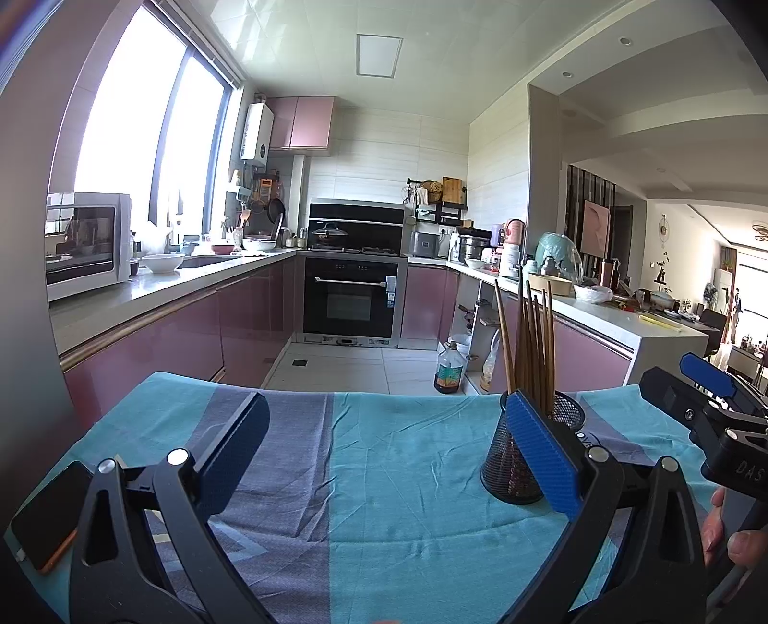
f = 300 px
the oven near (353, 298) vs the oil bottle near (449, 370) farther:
oven
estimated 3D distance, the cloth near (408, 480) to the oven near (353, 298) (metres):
2.038
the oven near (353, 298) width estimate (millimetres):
800
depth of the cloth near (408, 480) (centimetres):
24.5
